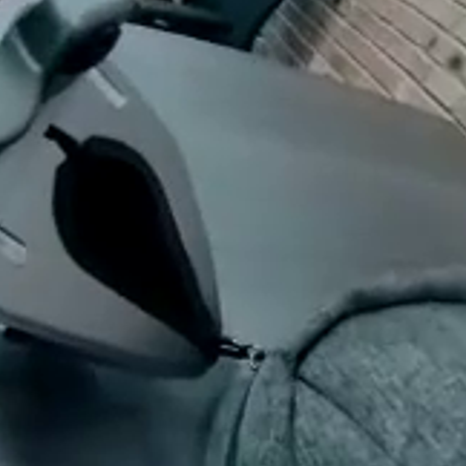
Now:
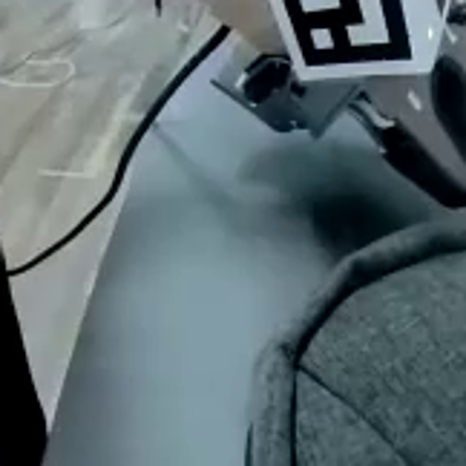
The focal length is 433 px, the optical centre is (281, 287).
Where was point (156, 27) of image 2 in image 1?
out of view
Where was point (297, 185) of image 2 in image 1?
out of view
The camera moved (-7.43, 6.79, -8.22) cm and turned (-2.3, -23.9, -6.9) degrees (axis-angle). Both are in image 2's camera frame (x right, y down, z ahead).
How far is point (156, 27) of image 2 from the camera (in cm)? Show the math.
Same point in image 1: out of view, so can't triangulate
Estimated depth ≈ 198.0 cm
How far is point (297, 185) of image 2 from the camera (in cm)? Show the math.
Same point in image 1: out of view, so can't triangulate
Estimated depth ≈ 28.5 cm
